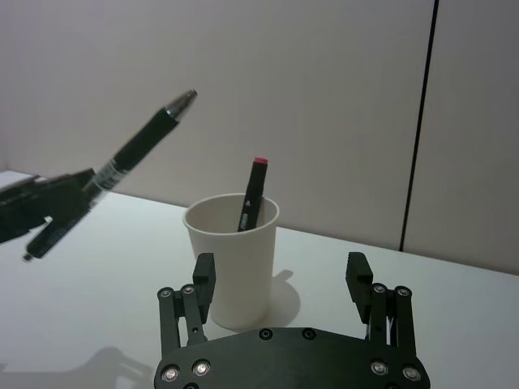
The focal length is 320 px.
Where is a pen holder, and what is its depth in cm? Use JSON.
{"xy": [244, 254], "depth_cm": 26.5}
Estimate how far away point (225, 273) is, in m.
0.272
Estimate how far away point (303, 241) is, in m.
0.462
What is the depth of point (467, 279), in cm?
36.7
